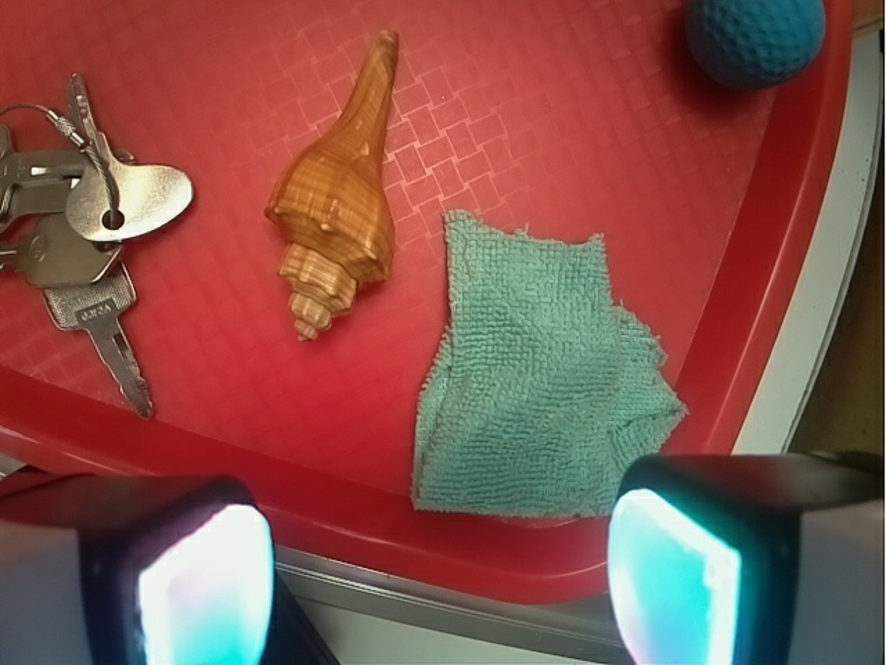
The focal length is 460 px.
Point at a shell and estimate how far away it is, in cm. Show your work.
Position in the image: (327, 204)
Edge pixels: (278, 184), (381, 186)
Span in pixels = √((381 − 278)² + (186 − 184)²) = 103 px
Actual span ≈ 2.5 cm
Depth = focal length × actual span / span in pixels = 460 × 2.5 / 103 = 11.2 cm
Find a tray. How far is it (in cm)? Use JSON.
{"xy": [568, 118], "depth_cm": 13.6}
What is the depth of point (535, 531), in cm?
15.1
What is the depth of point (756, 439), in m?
0.161
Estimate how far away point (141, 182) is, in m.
0.122
